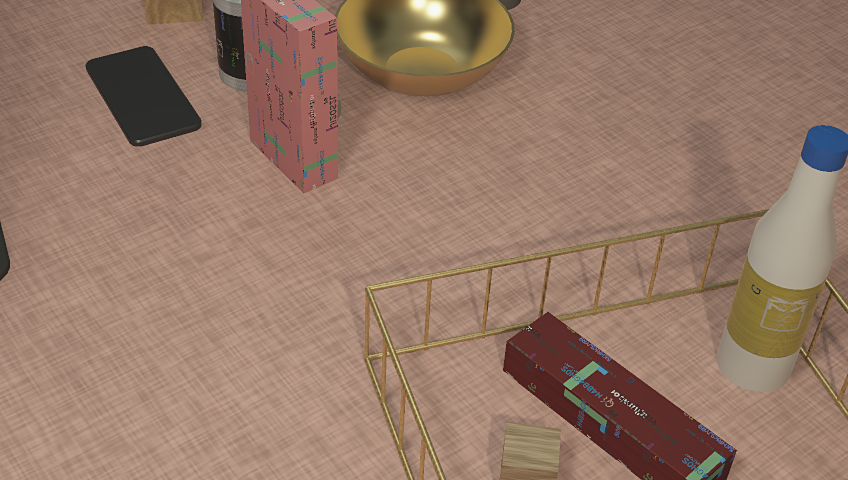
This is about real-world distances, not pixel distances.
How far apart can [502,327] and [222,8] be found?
1.397 feet

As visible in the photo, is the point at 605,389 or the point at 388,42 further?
the point at 388,42

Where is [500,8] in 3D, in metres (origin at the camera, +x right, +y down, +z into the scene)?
(0.079, -0.238, 1.272)

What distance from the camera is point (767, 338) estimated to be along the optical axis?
0.939 m

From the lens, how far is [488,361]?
99.1 cm

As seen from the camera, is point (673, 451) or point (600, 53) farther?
point (600, 53)

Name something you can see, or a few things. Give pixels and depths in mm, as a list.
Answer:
- box (293,87): 1060 mm
- bottle (785,270): 892 mm

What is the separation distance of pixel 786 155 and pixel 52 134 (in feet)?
2.319

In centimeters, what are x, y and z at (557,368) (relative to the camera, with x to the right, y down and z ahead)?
(10.1, 9.8, 94.0)

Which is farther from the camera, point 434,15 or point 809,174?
point 434,15

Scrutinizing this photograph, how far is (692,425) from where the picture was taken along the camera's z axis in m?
0.905

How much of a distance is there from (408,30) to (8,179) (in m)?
0.439

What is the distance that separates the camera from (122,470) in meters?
0.899

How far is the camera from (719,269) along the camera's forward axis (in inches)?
42.54

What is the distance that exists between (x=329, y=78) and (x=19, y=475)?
412 millimetres

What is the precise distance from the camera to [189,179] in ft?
3.736

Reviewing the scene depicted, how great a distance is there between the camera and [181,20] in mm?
1325

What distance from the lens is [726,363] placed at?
98.3cm
